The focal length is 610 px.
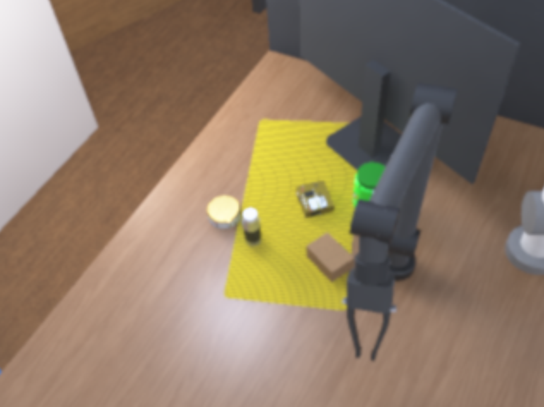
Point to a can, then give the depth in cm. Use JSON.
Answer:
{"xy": [223, 212], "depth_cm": 150.2}

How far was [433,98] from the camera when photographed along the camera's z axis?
1.129 meters

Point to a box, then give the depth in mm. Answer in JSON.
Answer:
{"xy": [330, 256], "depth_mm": 1394}

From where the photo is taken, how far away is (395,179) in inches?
41.93

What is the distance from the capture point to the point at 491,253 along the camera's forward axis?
4.704 feet

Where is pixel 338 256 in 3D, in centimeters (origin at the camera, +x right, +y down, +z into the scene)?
(15.0, 12.2, 139.2)

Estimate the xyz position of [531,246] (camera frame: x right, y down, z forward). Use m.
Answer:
(0.555, 0.094, 1.367)

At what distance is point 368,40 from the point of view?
1427 millimetres

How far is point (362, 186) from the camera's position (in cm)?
144.4

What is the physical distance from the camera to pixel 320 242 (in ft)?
4.653

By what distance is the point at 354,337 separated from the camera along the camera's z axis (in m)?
1.158

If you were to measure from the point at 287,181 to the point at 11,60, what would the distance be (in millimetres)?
1509

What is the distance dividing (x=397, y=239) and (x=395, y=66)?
39.0cm

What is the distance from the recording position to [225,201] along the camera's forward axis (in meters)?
1.522

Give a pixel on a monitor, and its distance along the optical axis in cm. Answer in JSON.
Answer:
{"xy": [397, 52], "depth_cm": 136.7}
